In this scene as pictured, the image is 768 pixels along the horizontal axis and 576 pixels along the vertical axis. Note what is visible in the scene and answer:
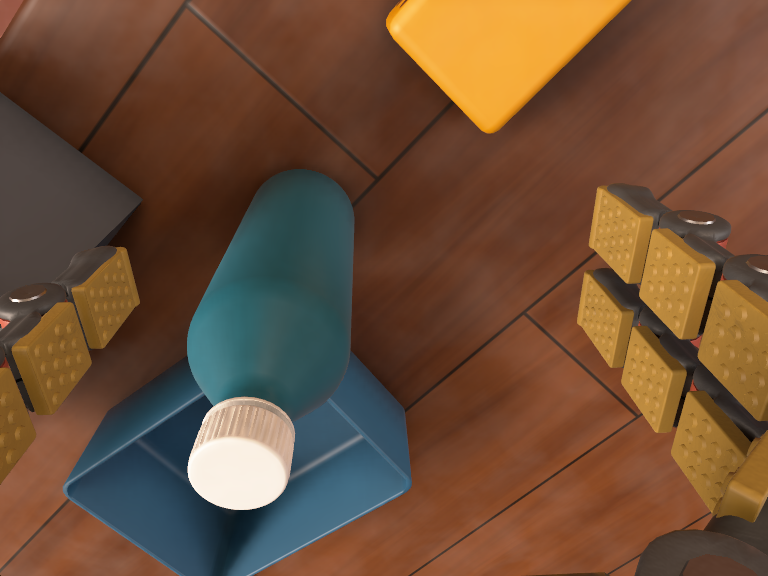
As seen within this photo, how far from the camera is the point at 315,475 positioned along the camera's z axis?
1.353 feet

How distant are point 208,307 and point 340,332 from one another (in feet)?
0.152

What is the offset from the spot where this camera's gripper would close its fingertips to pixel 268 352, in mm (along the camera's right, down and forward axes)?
(-30, 28, 15)

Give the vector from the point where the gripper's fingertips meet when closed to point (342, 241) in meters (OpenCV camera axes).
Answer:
(-0.013, -0.015, 0.095)

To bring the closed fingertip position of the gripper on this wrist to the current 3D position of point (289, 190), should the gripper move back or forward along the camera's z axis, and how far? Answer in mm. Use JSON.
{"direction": "forward", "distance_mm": 115}

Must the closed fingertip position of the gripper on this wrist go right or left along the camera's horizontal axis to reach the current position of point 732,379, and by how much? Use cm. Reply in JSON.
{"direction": "right", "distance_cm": 7.1}

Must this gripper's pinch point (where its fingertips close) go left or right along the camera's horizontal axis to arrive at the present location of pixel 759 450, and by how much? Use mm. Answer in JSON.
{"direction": "right", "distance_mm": 52}

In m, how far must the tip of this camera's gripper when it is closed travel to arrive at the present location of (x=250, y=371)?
0.050

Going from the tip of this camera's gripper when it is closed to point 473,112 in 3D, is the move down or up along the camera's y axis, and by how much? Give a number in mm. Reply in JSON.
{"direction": "up", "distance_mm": 73}

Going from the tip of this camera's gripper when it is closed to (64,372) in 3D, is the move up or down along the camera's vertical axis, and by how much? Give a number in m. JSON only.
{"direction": "down", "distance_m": 0.026}

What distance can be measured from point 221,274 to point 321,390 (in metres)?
0.059

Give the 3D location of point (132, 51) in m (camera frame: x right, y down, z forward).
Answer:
(-0.128, -0.120, 0.290)

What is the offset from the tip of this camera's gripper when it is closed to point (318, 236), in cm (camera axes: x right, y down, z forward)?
(-2.1, -1.5, 7.6)

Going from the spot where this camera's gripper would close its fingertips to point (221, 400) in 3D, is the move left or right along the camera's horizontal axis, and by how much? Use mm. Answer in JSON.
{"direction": "left", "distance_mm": 44}

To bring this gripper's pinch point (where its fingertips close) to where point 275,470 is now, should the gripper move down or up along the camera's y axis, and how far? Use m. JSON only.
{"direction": "down", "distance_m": 0.057}

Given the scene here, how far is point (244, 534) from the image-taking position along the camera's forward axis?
41.3 cm

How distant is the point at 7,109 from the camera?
0.956 ft

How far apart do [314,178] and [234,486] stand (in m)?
0.186

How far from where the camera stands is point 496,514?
1.505ft

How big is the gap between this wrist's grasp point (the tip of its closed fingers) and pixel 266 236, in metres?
0.077
